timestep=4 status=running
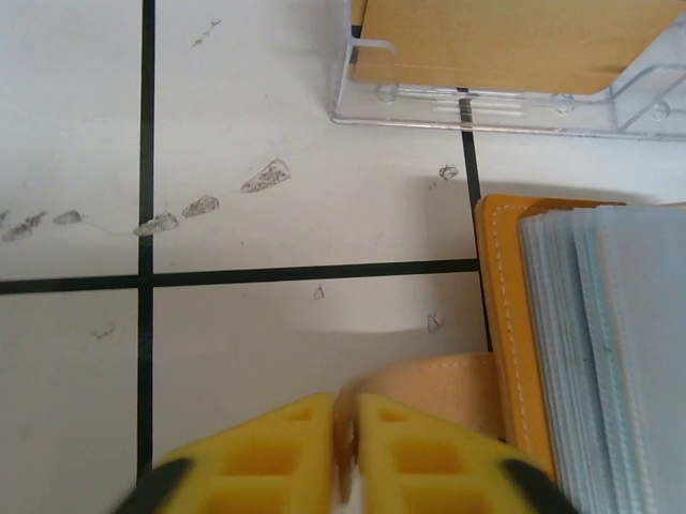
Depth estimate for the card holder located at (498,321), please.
4.5in
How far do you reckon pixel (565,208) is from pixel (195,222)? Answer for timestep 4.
4.3in
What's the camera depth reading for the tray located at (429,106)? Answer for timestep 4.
5.4in
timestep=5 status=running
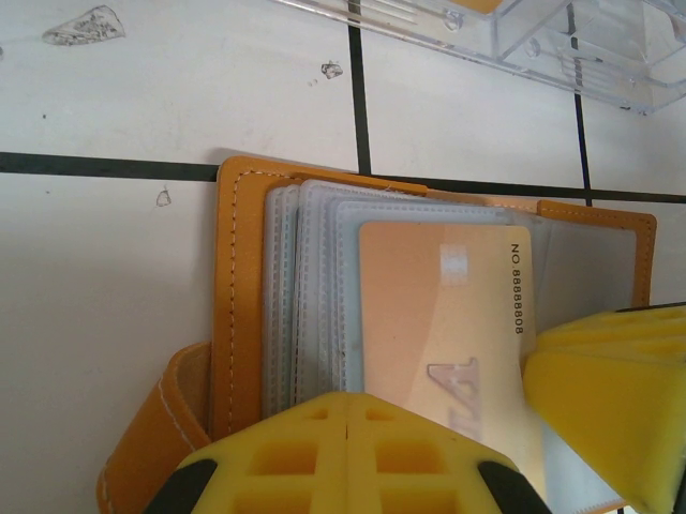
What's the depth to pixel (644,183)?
7.1in
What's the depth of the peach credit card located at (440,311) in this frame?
4.1in
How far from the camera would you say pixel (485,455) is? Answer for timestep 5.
2.6in
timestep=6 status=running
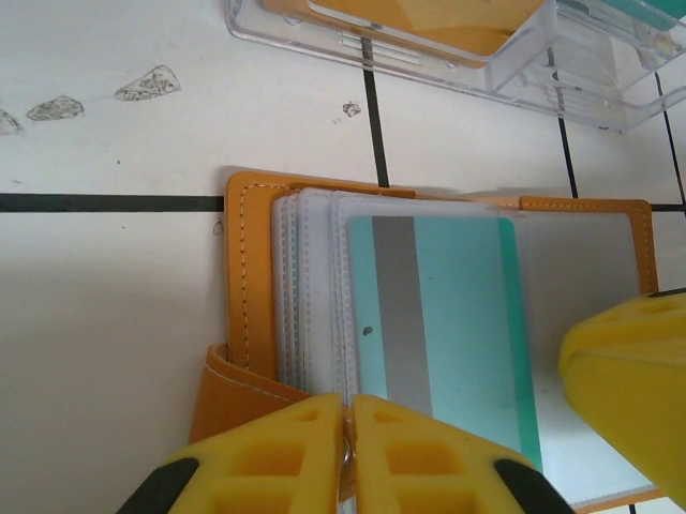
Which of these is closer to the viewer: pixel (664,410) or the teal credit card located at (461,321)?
pixel (664,410)
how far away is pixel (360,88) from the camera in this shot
5.2in
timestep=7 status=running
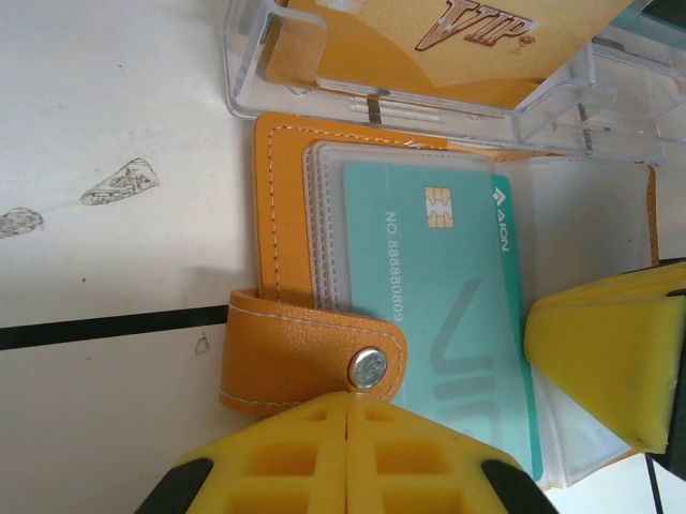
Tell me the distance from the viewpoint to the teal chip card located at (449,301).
4.3in
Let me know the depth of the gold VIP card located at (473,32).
4.1in
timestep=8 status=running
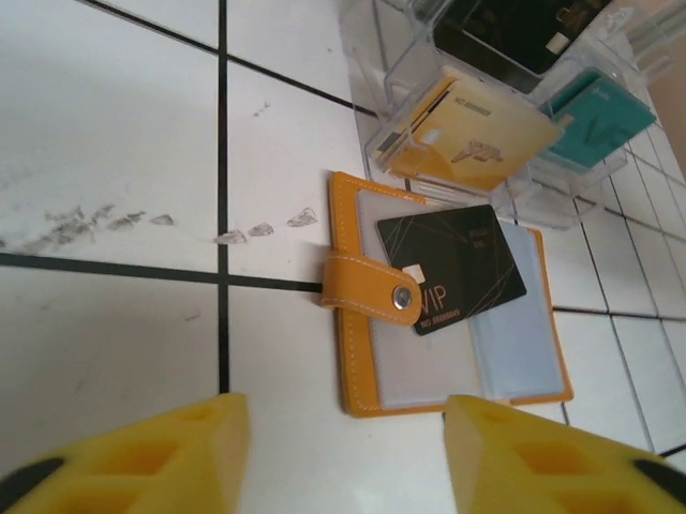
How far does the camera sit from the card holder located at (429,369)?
7.0in
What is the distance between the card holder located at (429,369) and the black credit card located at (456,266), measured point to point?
2.1in
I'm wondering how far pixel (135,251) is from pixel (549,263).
10.1in
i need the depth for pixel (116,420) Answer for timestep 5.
3.3in
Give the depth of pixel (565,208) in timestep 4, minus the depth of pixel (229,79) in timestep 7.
1.0in
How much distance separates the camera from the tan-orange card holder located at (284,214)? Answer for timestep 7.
3.8in
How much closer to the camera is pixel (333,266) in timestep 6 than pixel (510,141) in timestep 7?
1.5in
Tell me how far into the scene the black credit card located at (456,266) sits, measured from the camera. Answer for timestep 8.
8.0in
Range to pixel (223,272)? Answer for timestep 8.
5.8in
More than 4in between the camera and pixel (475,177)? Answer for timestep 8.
yep
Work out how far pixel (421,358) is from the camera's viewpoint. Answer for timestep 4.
4.9in
